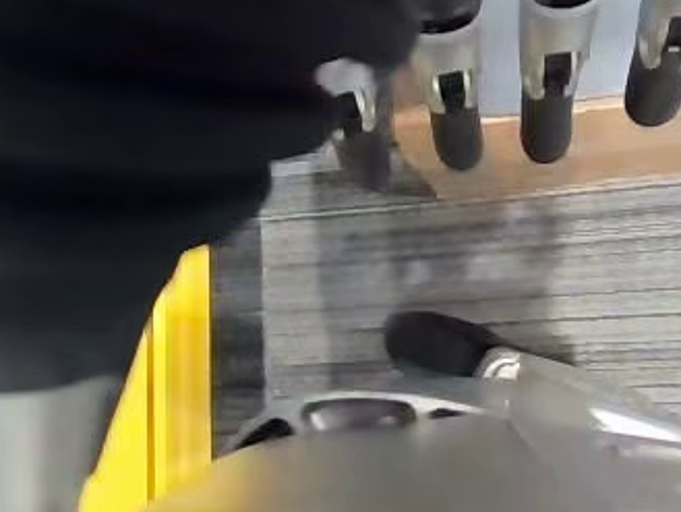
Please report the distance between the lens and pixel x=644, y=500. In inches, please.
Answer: 5.2 inches
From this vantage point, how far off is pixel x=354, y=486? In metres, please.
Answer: 0.105 metres
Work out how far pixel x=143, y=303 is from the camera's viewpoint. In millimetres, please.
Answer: 72 millimetres
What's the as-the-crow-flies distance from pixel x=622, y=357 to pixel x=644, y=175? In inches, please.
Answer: 6.5 inches
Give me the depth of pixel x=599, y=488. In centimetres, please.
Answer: 12.8 centimetres
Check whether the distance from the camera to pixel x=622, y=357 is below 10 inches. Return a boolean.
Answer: false
